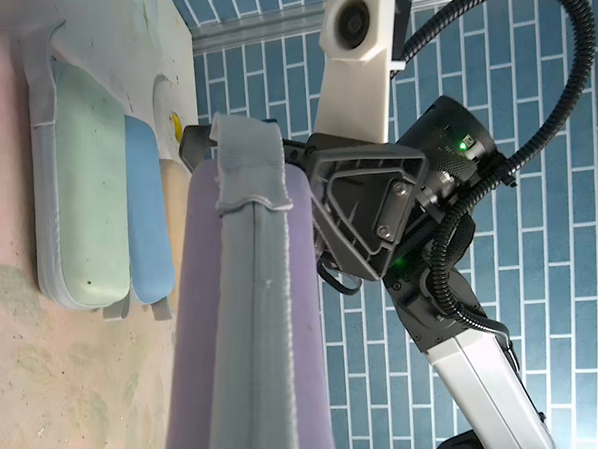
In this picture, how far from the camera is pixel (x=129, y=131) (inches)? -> 14 inches
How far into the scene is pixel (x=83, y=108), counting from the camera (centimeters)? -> 27 centimeters
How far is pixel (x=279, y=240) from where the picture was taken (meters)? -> 0.09 meters
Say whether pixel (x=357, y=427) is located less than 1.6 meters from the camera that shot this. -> Yes
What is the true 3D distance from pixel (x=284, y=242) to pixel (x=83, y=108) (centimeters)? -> 25 centimeters
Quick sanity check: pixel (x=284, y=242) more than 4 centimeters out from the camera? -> Yes
